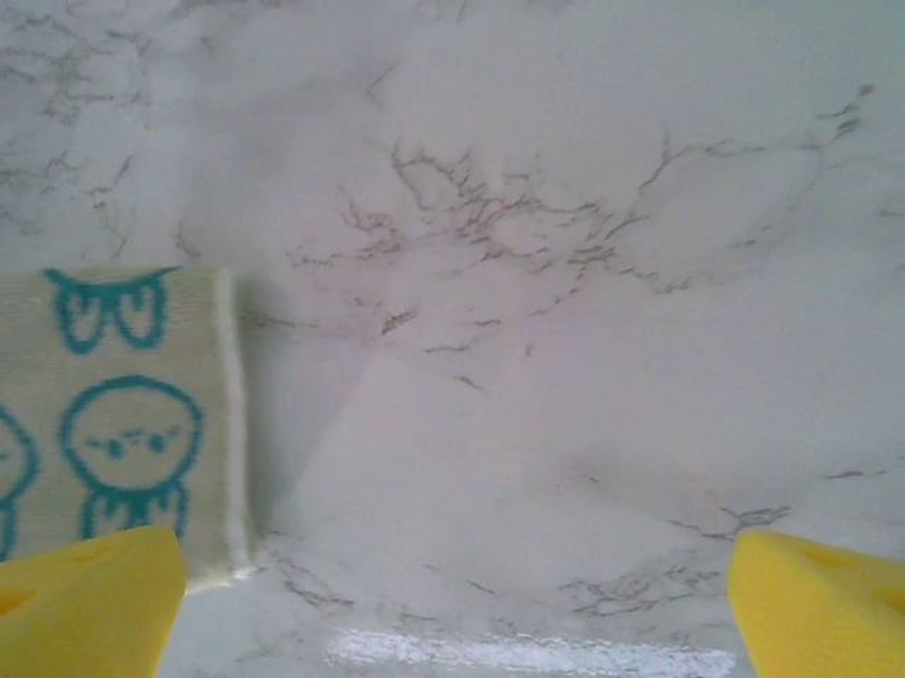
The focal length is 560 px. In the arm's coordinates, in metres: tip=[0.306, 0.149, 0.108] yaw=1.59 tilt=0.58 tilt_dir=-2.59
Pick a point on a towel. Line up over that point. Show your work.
Towel: pixel (123, 389)
Going straight down, the gripper lands at: (548, 469)
Gap right in the picture ≈ -0.158 m
Gap up in the picture ≈ 0.026 m
Picture right, in the arm's axes = (cos(yaw), sin(yaw)) = (cos(1.59), sin(1.59)) = (-0.019, 1.000)
Picture up, in the arm's axes = (-sin(yaw), cos(yaw)) = (-1.000, -0.019)
Move = gap right × picture right + gap up × picture up = -0.158 × (-0.019, 1.000) + 0.026 × (-1.000, -0.019) = (-0.023, -0.158) m
Target = tip + move = (0.306, 0.149) + (-0.023, -0.158) = (0.283, -0.009) m
Length of the move = √((-0.023)² + (-0.158)²) = 0.160 m
Lined up already (within 0.02 m)? 0.160 ≥ 0.02, so no
